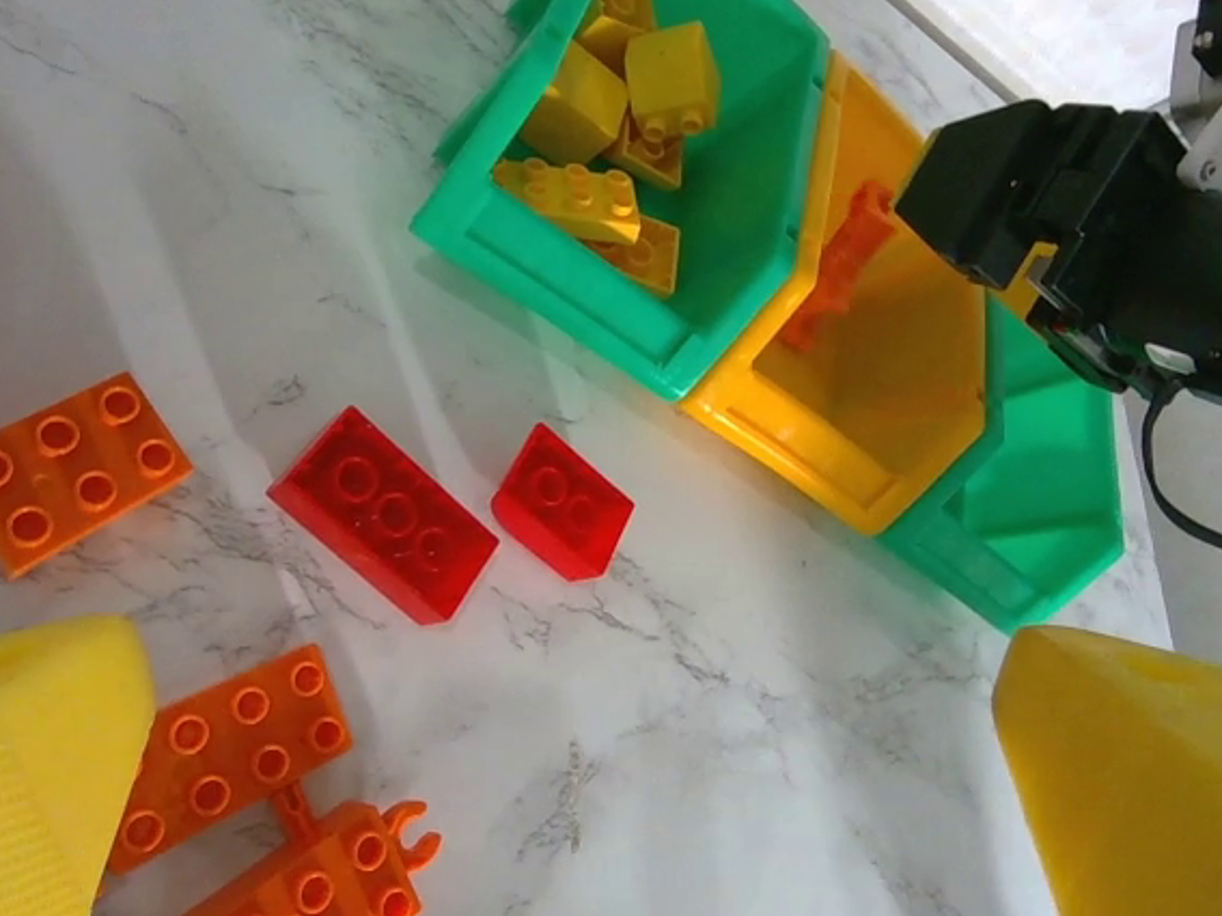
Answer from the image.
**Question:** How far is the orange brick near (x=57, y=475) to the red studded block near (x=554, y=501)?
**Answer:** Around 146 millimeters

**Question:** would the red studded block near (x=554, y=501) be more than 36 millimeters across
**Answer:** Yes

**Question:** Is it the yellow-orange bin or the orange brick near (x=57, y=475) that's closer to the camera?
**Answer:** The orange brick

